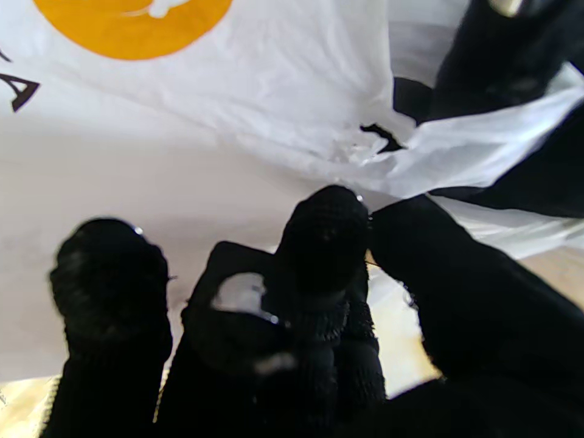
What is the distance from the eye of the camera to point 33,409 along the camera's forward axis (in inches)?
10.04

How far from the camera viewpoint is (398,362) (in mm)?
540

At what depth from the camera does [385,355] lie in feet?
1.806

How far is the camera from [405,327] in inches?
23.68
